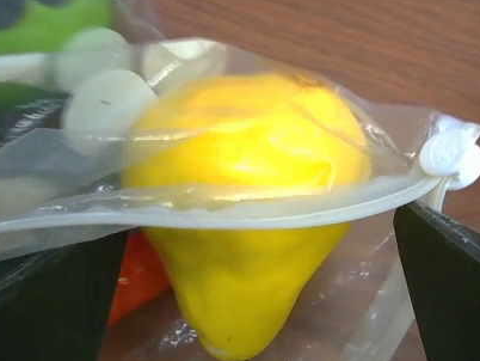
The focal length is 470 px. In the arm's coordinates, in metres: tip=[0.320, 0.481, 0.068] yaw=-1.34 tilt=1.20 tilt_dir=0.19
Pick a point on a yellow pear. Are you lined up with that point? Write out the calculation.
Yellow pear: pixel (244, 184)
Going straight down, the gripper lands at: (259, 211)
Offset right in the image: about -0.007 m
Offset up in the image: about 0.000 m
Image right, in the arm's axes = (cos(yaw), sin(yaw)) = (cos(-1.34), sin(-1.34)) = (0.229, -0.973)
Image up, in the arm's axes = (-sin(yaw), cos(yaw)) = (0.973, 0.229)
Move = offset right * image right + offset up * image up = -0.007 * (0.229, -0.973) + 0.000 * (0.973, 0.229) = (-0.002, 0.007) m
New position = tip + move = (0.320, 0.481) + (-0.002, 0.007) = (0.318, 0.488) m
Distance to move = sqrt((-0.002)^2 + 0.007^2) = 0.007 m
Lined up (within 0.02 m)? 0.007 < 0.02, so yes
